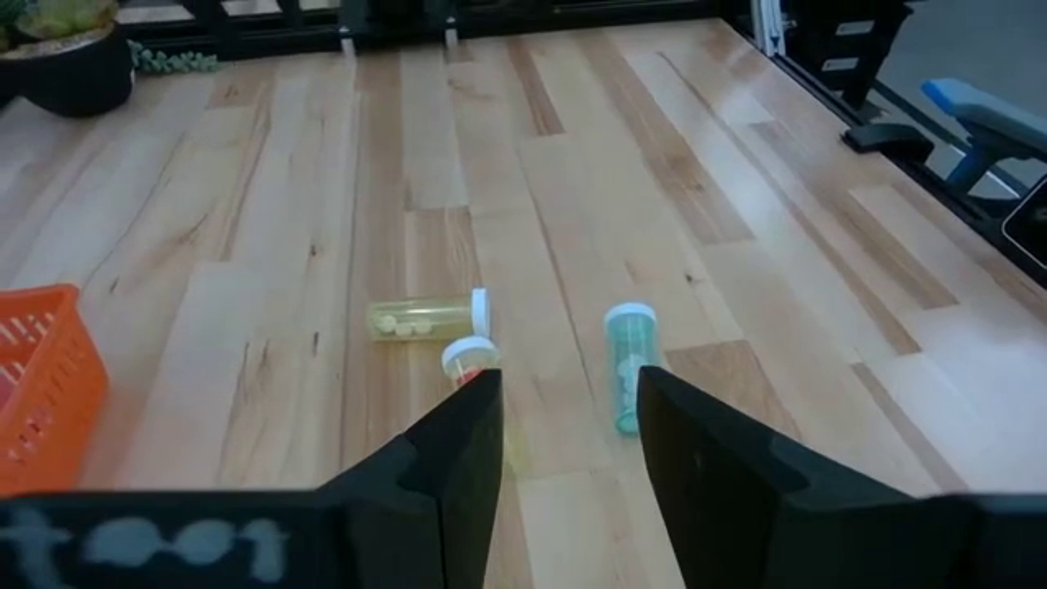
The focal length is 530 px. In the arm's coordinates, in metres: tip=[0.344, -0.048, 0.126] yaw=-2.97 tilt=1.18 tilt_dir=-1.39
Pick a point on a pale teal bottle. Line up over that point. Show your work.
Pale teal bottle: at (630, 319)
Going straight down, the gripper lands: below the image
Gap right in the image ≈ 0.039 m
Gap up in the image ≈ 0.120 m
Image right, in the arm's axes = (cos(yaw), sin(yaw)) = (cos(-2.97), sin(-2.97)) = (-0.985, -0.171)
Image up, in the arm's axes = (-sin(yaw), cos(yaw)) = (0.171, -0.985)
Move = gap right * image right + gap up * image up = 0.039 * (-0.985, -0.171) + 0.120 * (0.171, -0.985) = (-0.018, -0.125) m
New position = tip + move = (0.344, -0.048) + (-0.018, -0.125) = (0.326, -0.173) m
Distance to move = sqrt((-0.018)^2 + (-0.125)^2) = 0.126 m
Lined up already (within 0.02 m)? 0.126 >= 0.02, so no
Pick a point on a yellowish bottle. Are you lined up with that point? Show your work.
Yellowish bottle: at (452, 318)
Going straight down, the gripper lands: below the image
Gap right in the image ≈ -0.052 m
Gap up in the image ≈ 0.132 m
Image right, in the arm's axes = (cos(yaw), sin(yaw)) = (cos(-2.97), sin(-2.97)) = (-0.985, -0.171)
Image up, in the arm's axes = (-sin(yaw), cos(yaw)) = (0.171, -0.985)
Move = gap right * image right + gap up * image up = -0.052 * (-0.985, -0.171) + 0.132 * (0.171, -0.985) = (0.074, -0.121) m
New position = tip + move = (0.344, -0.048) + (0.074, -0.121) = (0.418, -0.169) m
Distance to move = sqrt(0.074^2 + (-0.121)^2) = 0.142 m
Lined up (within 0.02 m)? 0.142 >= 0.02, so no
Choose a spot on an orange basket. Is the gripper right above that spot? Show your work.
Orange basket: at (53, 370)
Going straight down, the gripper lands: below the image
Gap right in the image ≈ -0.208 m
Gap up in the image ≈ 0.073 m
Image right, in the arm's axes = (cos(yaw), sin(yaw)) = (cos(-2.97), sin(-2.97)) = (-0.985, -0.171)
Image up, in the arm's axes = (-sin(yaw), cos(yaw)) = (0.171, -0.985)
Move = gap right * image right + gap up * image up = -0.208 * (-0.985, -0.171) + 0.073 * (0.171, -0.985) = (0.217, -0.036) m
New position = tip + move = (0.344, -0.048) + (0.217, -0.036) = (0.561, -0.084) m
Distance to move = sqrt(0.217^2 + (-0.036)^2) = 0.220 m
Lined up (within 0.02 m)? 0.220 >= 0.02, so no
